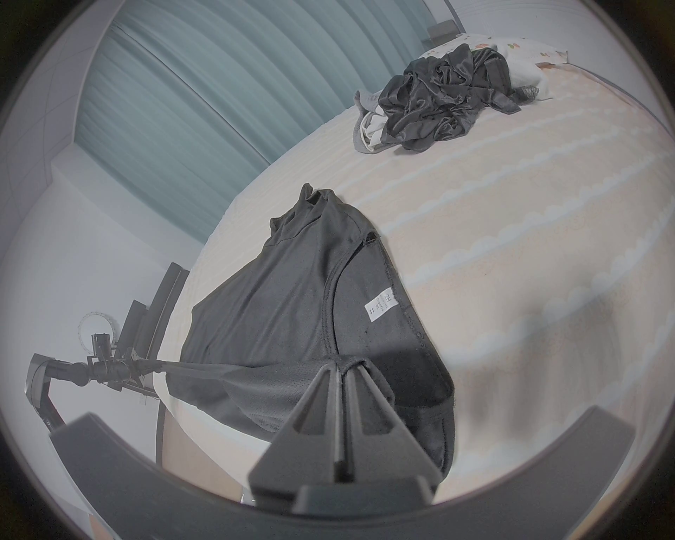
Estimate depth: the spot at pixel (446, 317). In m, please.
about 0.128m

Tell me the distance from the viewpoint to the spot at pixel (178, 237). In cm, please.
about 194.3cm

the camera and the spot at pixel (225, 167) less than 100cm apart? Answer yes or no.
no

